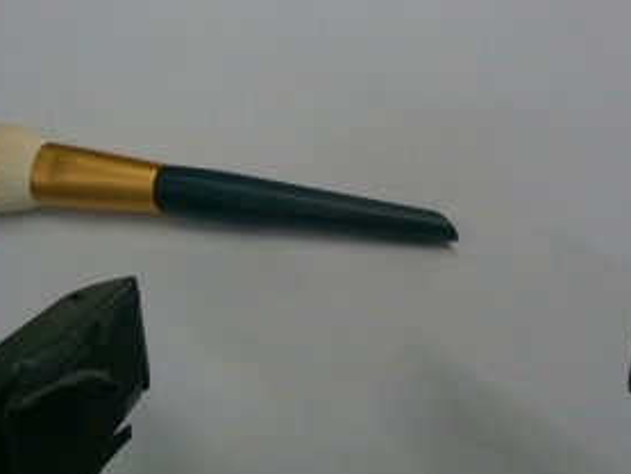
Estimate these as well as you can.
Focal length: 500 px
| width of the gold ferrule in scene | 2.0 cm |
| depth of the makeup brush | 16.7 cm |
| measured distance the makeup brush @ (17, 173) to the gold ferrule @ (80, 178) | 2.2 cm |
